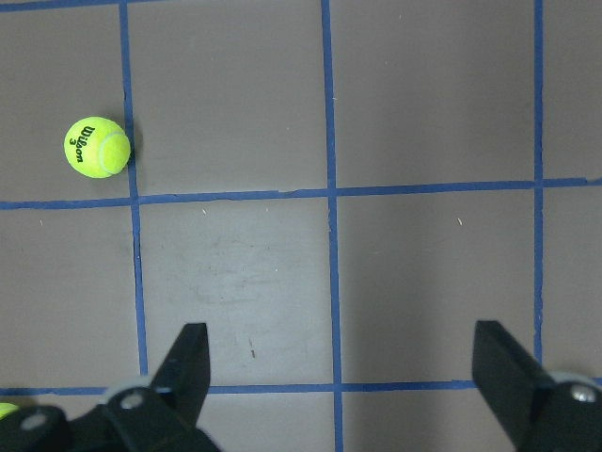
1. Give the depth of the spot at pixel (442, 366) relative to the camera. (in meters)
I'd say 0.514m.
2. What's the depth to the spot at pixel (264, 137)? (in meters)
Its depth is about 0.518m.
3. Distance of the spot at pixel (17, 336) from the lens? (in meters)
Close to 0.534m.
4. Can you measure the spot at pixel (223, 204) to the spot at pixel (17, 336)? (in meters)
~0.304m
